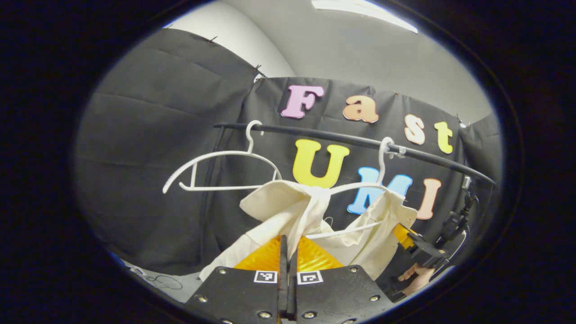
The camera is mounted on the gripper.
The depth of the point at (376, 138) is 758 mm.
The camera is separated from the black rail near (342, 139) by 266 mm.
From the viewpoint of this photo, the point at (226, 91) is 940 mm away.
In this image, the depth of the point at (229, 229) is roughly 912 mm.
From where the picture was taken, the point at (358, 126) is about 821 mm away.
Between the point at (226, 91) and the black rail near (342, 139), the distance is 1088 mm.
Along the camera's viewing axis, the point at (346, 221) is 725 mm out.
